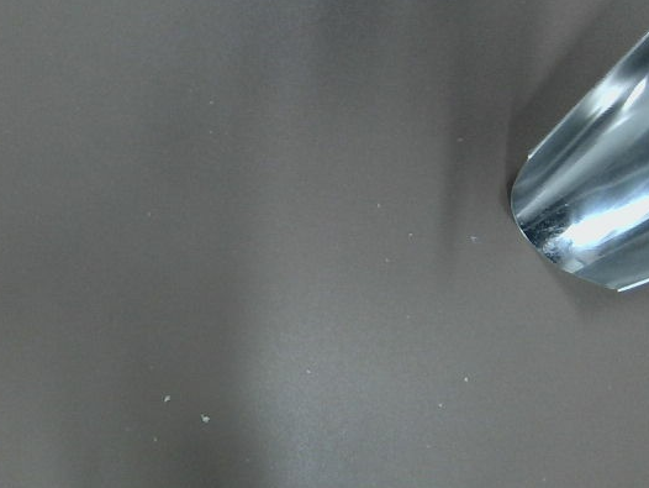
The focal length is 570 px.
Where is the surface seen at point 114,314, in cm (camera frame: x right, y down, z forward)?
(-9.3, 3.1, 24.9)

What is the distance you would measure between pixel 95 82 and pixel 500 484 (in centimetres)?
25.3

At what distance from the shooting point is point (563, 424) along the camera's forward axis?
26.3cm

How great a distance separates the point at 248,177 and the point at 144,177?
44 millimetres

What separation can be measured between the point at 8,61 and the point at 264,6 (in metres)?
0.109

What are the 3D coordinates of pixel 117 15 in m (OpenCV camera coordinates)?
(-0.085, -0.094, 0.231)

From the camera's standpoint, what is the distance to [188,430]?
0.258 m

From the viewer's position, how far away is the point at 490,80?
0.787 feet

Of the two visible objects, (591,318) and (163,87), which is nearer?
(163,87)

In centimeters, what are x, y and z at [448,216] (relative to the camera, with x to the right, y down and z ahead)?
(5.3, -1.2, 24.7)

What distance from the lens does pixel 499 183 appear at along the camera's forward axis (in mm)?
247

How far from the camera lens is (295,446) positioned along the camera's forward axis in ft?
0.855

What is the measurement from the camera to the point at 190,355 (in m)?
0.253

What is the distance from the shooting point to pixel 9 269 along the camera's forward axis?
0.245 meters

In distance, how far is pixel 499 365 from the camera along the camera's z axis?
258mm

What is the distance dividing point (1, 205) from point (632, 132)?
0.864 feet

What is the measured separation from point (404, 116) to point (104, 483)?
0.214 m

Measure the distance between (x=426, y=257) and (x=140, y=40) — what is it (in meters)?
0.151

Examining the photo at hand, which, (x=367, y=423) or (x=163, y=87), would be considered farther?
(x=367, y=423)

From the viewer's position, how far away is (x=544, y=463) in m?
0.265
